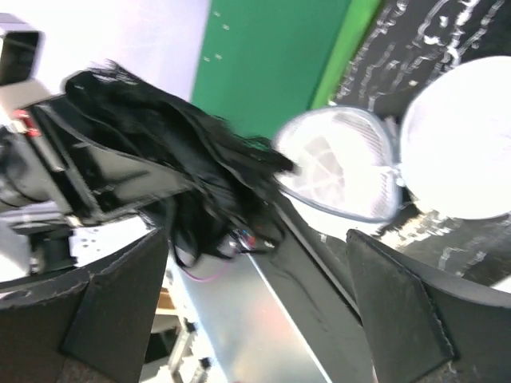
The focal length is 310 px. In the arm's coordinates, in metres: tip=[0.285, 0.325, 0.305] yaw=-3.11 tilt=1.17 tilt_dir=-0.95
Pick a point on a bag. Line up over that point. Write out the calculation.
Bag: pixel (180, 132)
Going straight down, the gripper lands at: (473, 211)
Offset right in the picture ~ -0.094 m
Offset up in the picture ~ 0.066 m
Picture right, in the arm's axes = (cos(yaw), sin(yaw)) = (cos(-3.11), sin(-3.11)) = (-1.000, -0.032)
Picture up, in the arm's axes = (-sin(yaw), cos(yaw)) = (0.032, -1.000)
Move = offset right * picture right + offset up * picture up = -0.094 * (-1.000, -0.032) + 0.066 * (0.032, -1.000) = (0.096, -0.063) m
Target = tip + move = (0.285, 0.325) + (0.096, -0.063) = (0.381, 0.262) m
Distance to move = sqrt(0.096**2 + (-0.063)**2) = 0.115 m
Lined up to begin with (within 0.02 m)? 0.115 >= 0.02, so no
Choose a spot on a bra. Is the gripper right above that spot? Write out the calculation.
Bra: pixel (184, 152)
Going straight down, the gripper lands at: (473, 211)
Offset right in the picture ~ -0.090 m
Offset up in the picture ~ 0.051 m
Picture right, in the arm's axes = (cos(yaw), sin(yaw)) = (cos(-3.11), sin(-3.11)) = (-1.000, -0.032)
Picture up, in the arm's axes = (-sin(yaw), cos(yaw)) = (0.032, -1.000)
Move = offset right * picture right + offset up * picture up = -0.090 * (-1.000, -0.032) + 0.051 * (0.032, -1.000) = (0.092, -0.048) m
Target = tip + move = (0.285, 0.325) + (0.092, -0.048) = (0.377, 0.277) m
Distance to move = sqrt(0.092**2 + (-0.048)**2) = 0.104 m
Lined up (within 0.02 m)? 0.104 >= 0.02, so no
